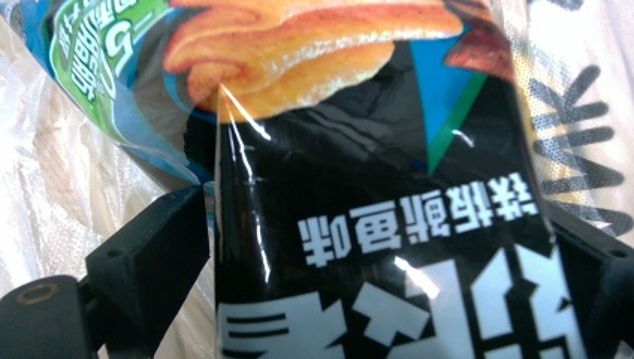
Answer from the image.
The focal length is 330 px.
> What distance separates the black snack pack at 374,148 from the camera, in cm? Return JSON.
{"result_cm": 4.2}
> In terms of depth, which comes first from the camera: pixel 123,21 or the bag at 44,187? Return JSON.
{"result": "pixel 123,21"}
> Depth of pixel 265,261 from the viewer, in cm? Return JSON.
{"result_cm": 3.9}
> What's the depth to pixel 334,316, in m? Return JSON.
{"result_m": 0.039}
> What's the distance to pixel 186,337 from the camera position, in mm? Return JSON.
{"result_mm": 142}
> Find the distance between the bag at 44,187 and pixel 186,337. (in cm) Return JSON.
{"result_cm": 8.5}
